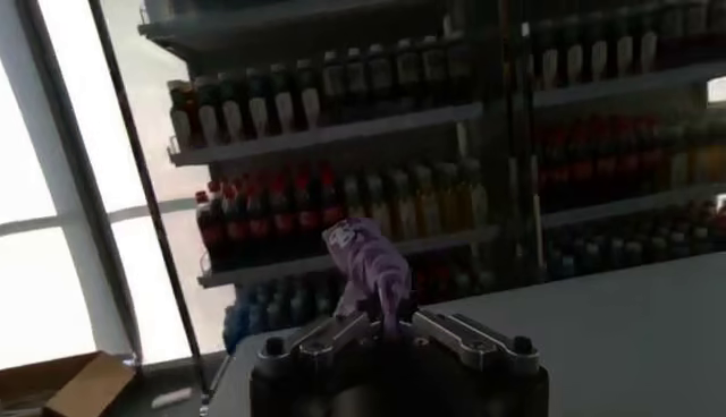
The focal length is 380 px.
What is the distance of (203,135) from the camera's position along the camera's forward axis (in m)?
1.078

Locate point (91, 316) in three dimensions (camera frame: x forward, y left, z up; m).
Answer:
(1.886, 1.383, -0.520)

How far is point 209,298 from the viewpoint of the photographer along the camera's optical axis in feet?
4.674

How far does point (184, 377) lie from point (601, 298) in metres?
1.943

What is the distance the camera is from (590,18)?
1079mm

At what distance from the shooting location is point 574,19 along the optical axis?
1083mm

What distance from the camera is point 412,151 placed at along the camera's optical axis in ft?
4.695

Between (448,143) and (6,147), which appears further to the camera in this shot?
(6,147)

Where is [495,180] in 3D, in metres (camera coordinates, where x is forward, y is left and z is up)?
(1.102, -0.389, 0.099)

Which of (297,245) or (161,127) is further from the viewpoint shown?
(161,127)

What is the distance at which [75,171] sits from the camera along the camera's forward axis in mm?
1665

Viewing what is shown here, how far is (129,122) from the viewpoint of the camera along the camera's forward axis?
2.997 ft

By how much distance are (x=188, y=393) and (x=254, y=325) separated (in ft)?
3.017

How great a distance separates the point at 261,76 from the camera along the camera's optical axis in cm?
105.2

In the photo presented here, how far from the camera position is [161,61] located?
4.463ft

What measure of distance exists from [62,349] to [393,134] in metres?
2.012

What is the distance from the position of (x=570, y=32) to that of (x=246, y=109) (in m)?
0.966

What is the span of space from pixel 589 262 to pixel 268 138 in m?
1.047

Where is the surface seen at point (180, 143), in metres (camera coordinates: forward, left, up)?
(1.065, 0.521, 0.203)

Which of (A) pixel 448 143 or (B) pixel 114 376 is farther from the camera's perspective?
(B) pixel 114 376

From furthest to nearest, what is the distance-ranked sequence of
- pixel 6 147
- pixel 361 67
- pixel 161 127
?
pixel 6 147, pixel 161 127, pixel 361 67

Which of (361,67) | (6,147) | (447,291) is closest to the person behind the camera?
(361,67)

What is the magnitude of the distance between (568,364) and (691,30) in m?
1.220
